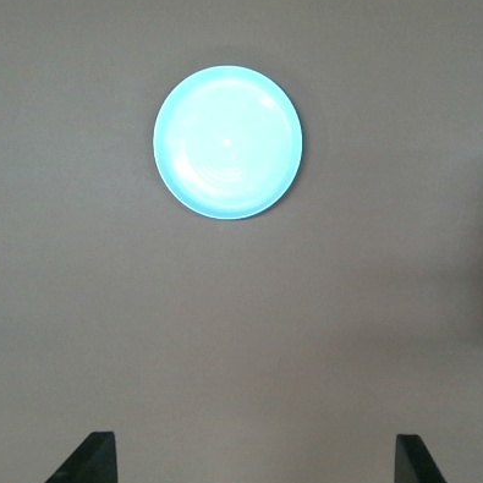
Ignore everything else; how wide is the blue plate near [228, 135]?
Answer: approx. 7.3 inches
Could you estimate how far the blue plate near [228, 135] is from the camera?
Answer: approx. 23.4 inches
